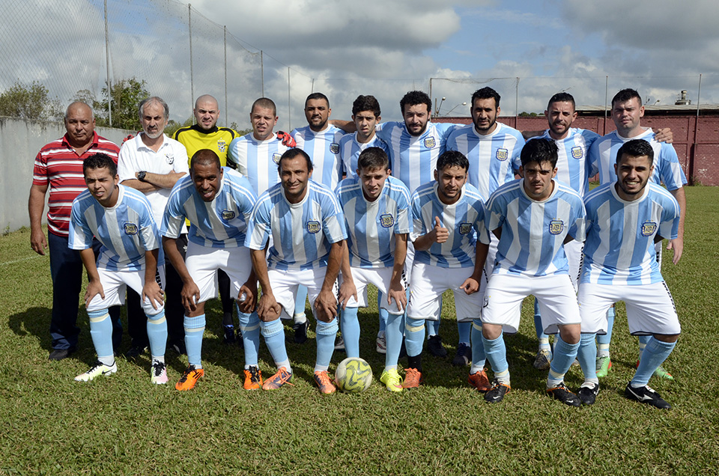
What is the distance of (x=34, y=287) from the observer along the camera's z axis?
21.7 feet

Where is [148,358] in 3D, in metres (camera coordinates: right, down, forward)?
(-1.82, 1.04, 4.43)

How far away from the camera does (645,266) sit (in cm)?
359

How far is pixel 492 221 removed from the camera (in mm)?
3703

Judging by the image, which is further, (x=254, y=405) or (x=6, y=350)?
(x=6, y=350)

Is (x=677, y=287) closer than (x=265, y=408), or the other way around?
(x=265, y=408)

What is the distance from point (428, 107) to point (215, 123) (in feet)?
6.83

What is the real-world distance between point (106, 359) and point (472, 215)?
10.1ft

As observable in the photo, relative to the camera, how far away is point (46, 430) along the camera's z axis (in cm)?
322

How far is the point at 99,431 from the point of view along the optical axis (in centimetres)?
322

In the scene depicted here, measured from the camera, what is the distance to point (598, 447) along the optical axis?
9.88 ft

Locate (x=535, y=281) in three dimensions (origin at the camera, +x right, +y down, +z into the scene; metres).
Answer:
(1.24, 0.31, 3.63)

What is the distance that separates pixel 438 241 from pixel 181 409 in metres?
2.11

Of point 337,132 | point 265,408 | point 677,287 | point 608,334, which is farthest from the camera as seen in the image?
point 677,287

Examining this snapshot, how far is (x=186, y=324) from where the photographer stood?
3930mm

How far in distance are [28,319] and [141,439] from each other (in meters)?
3.10

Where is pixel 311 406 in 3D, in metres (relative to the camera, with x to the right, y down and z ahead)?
(-0.33, 1.16, 3.53)

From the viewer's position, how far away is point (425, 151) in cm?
458

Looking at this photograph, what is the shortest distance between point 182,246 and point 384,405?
87.6 inches

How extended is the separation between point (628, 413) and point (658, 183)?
1.93 meters

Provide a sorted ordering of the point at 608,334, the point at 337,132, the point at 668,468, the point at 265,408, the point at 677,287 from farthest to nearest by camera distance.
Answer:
the point at 677,287 → the point at 337,132 → the point at 608,334 → the point at 265,408 → the point at 668,468

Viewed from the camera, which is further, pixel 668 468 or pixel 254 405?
pixel 254 405

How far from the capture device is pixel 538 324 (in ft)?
14.5
